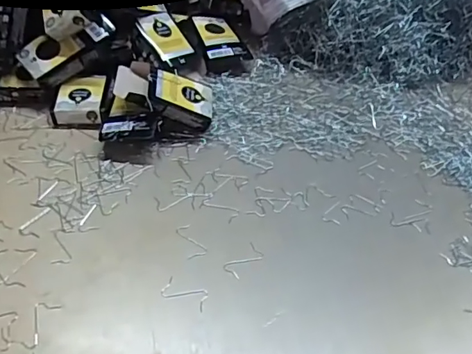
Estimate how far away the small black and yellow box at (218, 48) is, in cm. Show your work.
Opposite edges: (191, 17), (246, 71)
Real size ≈ 9.6 cm
Size in the image = √((246 - 191)² + (71 - 17)²) = 77 px
Focal length ≈ 480 px
Distance = focal length · real size / size in the image = 480 · 9.6 / 77 = 59.8 cm
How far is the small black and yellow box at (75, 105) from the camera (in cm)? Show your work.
Opposite edges: (52, 102), (100, 102)
Real size ≈ 5.2 cm
Size in the image = 100 - 52 = 48 px
Distance = focal length · real size / size in the image = 480 · 5.2 / 48 = 52.0 cm
